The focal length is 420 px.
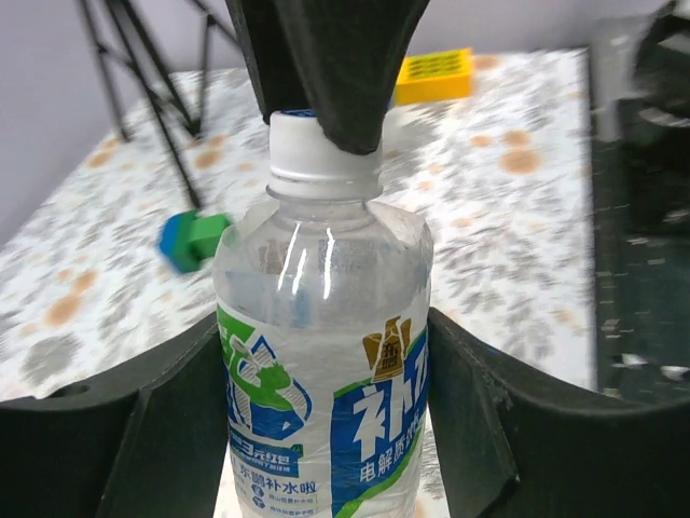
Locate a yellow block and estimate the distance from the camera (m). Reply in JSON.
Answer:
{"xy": [436, 75], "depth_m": 0.544}

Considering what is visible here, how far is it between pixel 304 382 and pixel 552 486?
0.058m

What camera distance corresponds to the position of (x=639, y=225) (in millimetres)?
384

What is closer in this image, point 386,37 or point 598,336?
point 386,37

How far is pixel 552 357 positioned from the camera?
0.327 meters

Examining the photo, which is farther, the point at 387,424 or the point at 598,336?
the point at 598,336

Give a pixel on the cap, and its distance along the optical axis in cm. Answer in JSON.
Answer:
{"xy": [319, 145], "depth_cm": 10.0}

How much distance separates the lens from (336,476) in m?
0.116

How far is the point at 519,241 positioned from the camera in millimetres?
400

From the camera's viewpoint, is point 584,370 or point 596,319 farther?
point 596,319

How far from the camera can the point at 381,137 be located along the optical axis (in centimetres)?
10.6

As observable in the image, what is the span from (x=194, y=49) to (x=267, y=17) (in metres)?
0.826

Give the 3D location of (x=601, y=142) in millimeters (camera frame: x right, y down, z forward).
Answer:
(288, -131, 456)

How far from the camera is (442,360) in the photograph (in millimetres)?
115

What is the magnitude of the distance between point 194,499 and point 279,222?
0.069m

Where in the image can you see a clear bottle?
[323, 344]

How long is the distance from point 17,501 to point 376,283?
0.246 ft

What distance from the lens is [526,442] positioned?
2.57 inches

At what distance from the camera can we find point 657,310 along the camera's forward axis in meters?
0.335

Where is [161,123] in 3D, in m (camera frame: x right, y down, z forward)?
(-0.200, -0.159, 0.479)
